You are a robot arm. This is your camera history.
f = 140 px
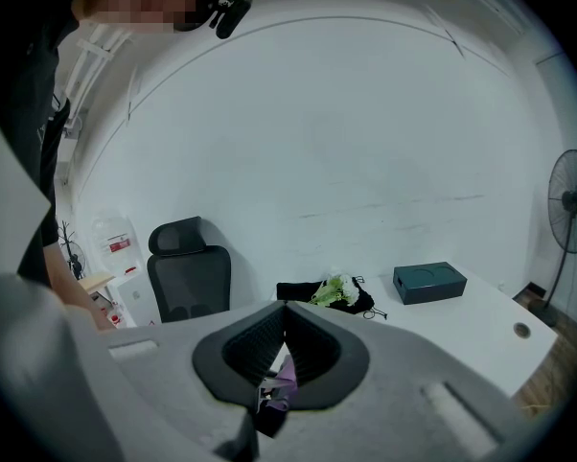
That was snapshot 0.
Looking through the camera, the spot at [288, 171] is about 539mm away.
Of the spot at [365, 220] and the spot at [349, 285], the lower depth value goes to the spot at [349, 285].
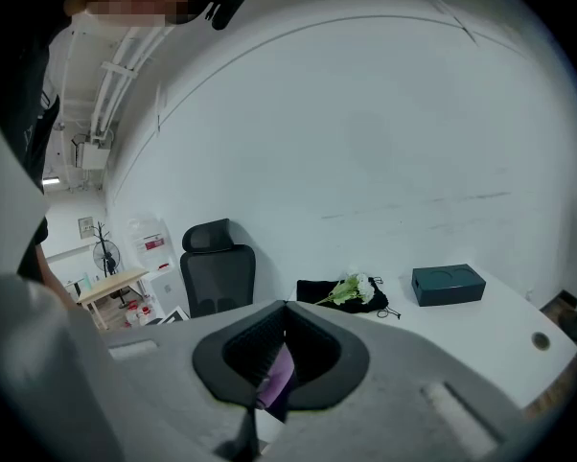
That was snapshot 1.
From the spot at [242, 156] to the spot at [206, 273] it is 663mm.
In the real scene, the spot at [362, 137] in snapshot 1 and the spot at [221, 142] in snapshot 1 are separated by 705mm, point to point.
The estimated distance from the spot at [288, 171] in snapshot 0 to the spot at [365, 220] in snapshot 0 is 362mm.
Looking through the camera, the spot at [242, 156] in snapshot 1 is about 660mm away.
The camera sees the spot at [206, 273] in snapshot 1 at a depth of 735mm.
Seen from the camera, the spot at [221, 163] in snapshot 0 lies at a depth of 573mm.
